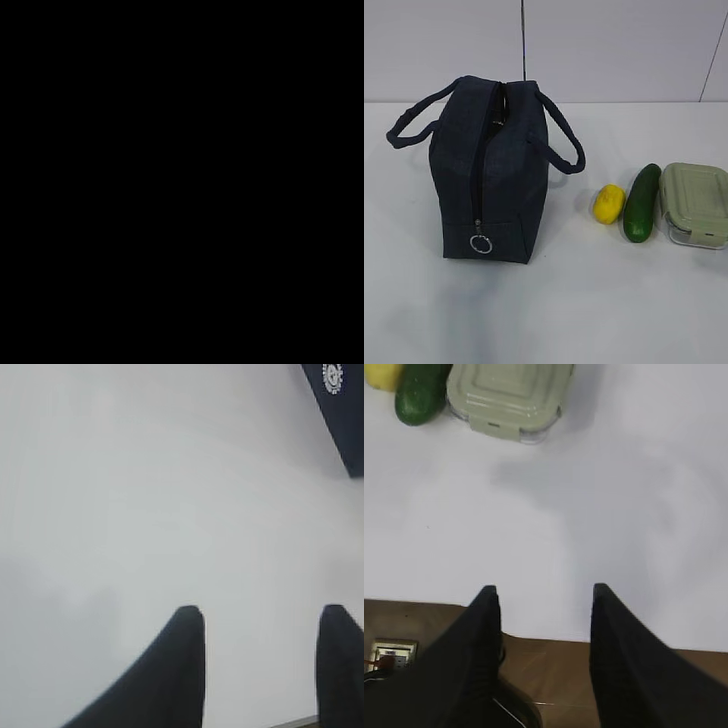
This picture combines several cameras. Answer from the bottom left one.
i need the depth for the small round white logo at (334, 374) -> 407 mm
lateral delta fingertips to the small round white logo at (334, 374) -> right: 57 mm
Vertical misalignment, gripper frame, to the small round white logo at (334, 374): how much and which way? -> up: 18 mm
